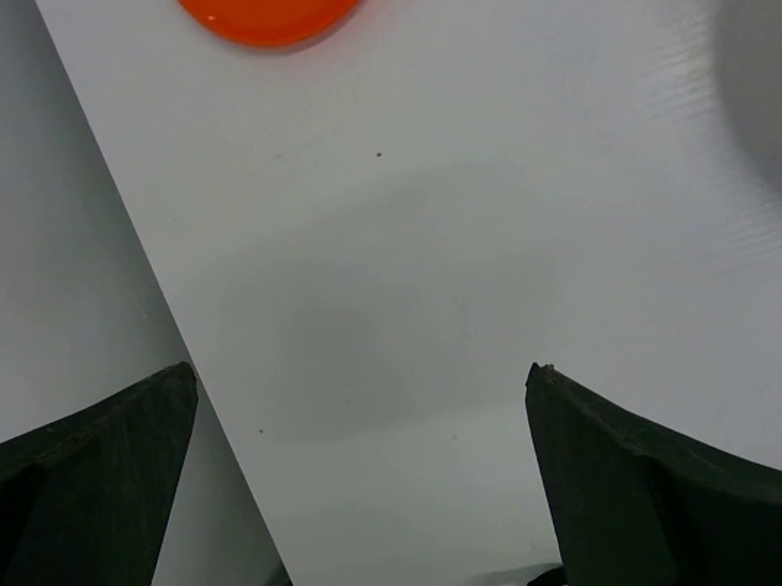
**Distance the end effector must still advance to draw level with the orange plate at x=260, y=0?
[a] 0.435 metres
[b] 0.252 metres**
b

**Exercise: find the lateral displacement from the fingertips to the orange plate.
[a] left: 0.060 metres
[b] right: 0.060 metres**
a

